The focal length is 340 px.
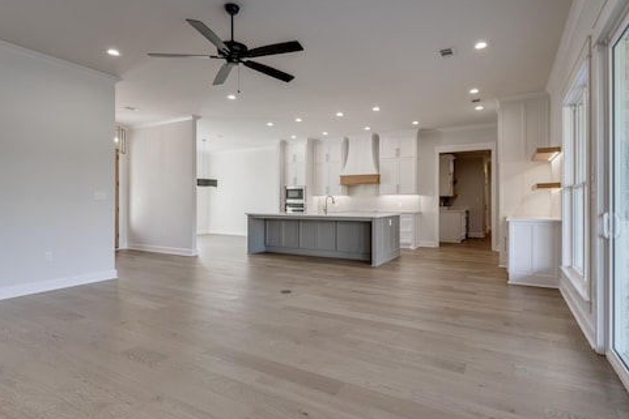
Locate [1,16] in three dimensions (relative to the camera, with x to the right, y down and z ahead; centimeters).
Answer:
(-304, -189, 334)

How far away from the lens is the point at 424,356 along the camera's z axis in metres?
2.42

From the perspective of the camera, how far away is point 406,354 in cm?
247

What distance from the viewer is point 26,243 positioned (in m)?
4.20

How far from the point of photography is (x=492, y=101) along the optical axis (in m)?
5.99

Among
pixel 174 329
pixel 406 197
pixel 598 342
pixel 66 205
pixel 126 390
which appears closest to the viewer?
pixel 126 390

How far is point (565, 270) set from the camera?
3868 millimetres

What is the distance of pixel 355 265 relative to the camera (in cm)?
588

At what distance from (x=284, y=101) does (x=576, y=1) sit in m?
4.21

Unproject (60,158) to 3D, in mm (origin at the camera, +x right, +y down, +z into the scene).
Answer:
(-3276, -666, 4478)

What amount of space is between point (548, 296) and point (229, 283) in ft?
12.7

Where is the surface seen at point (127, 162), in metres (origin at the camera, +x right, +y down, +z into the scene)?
(-4.40, -1.12, 8.14)

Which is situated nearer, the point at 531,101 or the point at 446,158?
the point at 531,101

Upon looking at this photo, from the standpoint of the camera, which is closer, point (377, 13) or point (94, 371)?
point (94, 371)

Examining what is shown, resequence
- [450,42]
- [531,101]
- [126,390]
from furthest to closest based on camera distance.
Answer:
1. [531,101]
2. [450,42]
3. [126,390]

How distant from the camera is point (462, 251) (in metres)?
7.61

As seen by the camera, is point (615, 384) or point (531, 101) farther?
point (531, 101)

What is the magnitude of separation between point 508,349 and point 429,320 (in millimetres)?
723

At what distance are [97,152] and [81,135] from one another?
28cm

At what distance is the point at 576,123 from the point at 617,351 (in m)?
2.86

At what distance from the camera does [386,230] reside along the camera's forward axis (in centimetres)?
630

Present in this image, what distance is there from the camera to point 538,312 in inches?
133

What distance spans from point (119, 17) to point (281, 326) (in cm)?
332
